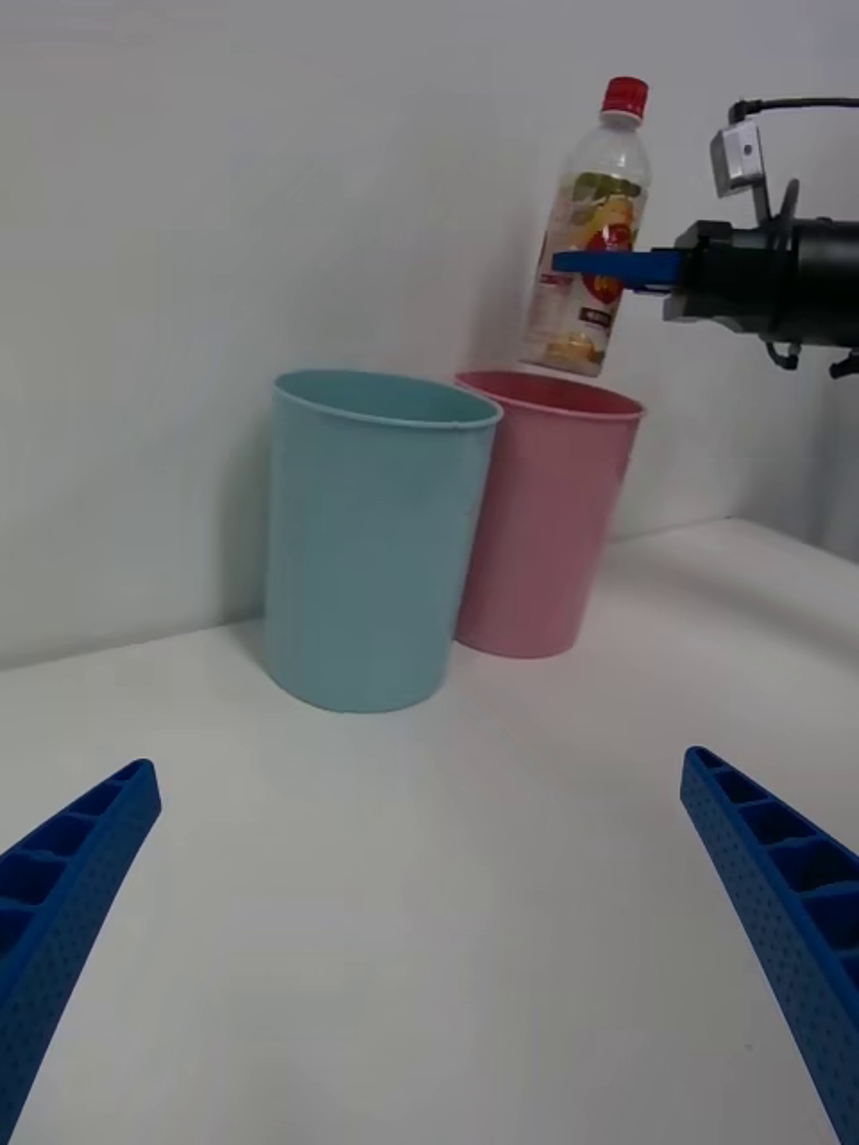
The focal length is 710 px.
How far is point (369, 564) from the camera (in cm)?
44.2
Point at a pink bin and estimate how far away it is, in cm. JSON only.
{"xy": [543, 519], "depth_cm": 52.8}
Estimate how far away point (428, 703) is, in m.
0.506
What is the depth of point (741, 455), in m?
0.981
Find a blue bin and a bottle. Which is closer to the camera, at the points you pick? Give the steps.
Blue bin: pixel (373, 537), depth ≈ 43.3 cm
Bottle: pixel (584, 244), depth ≈ 49.5 cm
Depths: 43.3 < 49.5
Closer to the camera: blue bin
